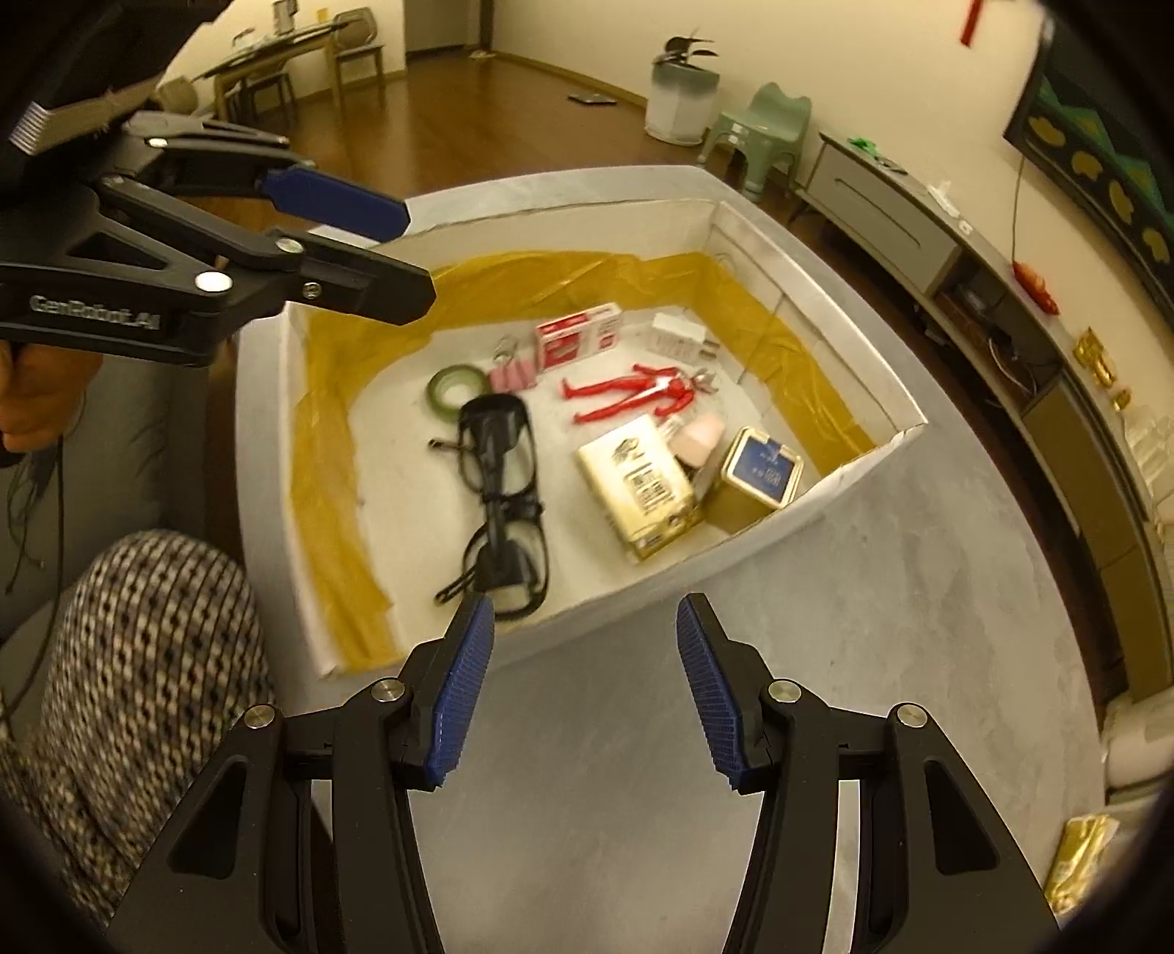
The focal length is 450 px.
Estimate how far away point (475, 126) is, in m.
1.764
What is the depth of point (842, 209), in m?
1.183
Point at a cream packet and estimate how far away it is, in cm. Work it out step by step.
Position in the image: (639, 489)
Edges: (610, 432), (673, 539)
Size in the image = √((673 − 610)² + (539 − 432)²) = 124 px
Real size ≈ 7.2 cm
Distance = focal length × real size / size in the image = 450 × 7.2 / 124 = 26.1 cm
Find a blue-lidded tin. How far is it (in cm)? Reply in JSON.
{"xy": [764, 470], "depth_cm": 23.5}
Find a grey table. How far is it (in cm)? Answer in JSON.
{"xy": [844, 661], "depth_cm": 25.0}
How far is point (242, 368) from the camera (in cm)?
32.0
